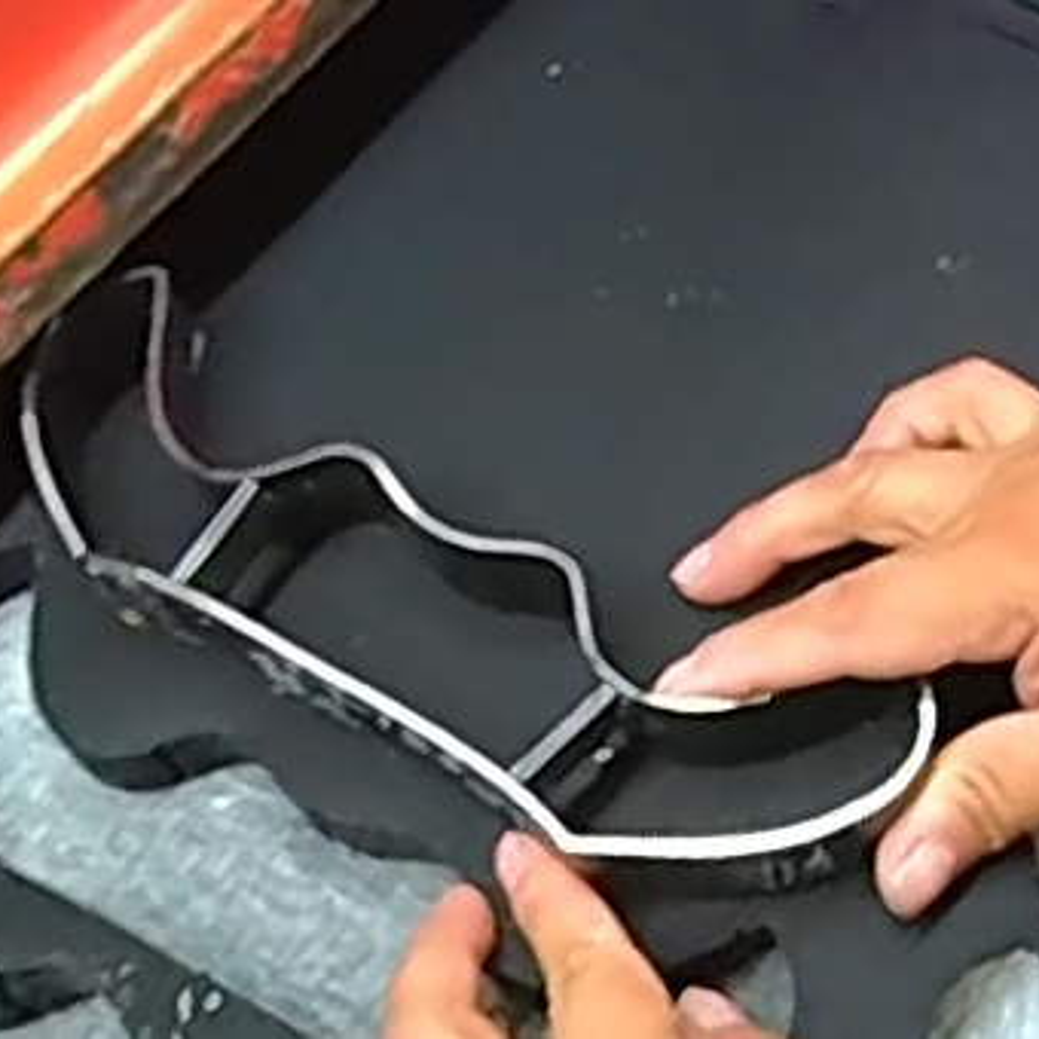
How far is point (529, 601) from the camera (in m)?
0.39
